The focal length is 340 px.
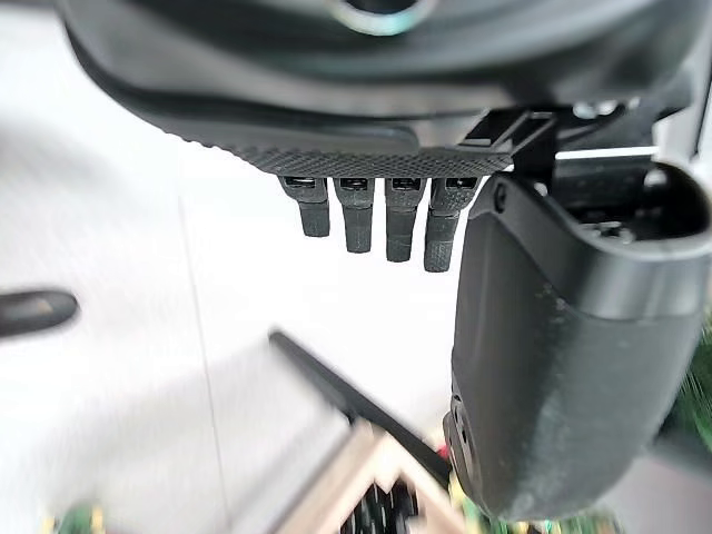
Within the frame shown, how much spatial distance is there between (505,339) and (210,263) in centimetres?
58.5

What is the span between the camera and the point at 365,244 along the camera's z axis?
18.7 centimetres

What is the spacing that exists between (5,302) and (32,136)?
0.674ft

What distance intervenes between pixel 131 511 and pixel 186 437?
0.13 metres

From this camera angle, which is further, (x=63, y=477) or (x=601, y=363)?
(x=63, y=477)

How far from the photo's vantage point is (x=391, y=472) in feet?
1.17

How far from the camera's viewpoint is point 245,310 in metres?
0.62

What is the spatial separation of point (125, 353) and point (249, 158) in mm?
573

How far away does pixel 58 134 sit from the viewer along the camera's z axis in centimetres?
41.9

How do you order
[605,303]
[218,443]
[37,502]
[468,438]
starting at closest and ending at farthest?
[605,303] → [468,438] → [37,502] → [218,443]

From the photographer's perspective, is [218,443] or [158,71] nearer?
[158,71]

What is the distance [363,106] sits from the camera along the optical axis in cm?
5.3

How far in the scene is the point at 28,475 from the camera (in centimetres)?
45.7

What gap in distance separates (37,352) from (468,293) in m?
0.61

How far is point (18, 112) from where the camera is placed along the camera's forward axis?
1.275 feet

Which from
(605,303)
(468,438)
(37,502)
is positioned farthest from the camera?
(37,502)

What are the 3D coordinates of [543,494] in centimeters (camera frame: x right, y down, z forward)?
(3.2, 4.1, 6.4)

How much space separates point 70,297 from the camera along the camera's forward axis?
1.499 feet

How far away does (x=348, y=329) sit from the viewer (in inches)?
31.33

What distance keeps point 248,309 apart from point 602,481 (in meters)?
0.62

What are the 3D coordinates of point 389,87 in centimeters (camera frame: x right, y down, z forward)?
(0.2, -2.7, 4.9)

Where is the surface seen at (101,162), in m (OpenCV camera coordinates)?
(-0.364, -0.153, 0.452)
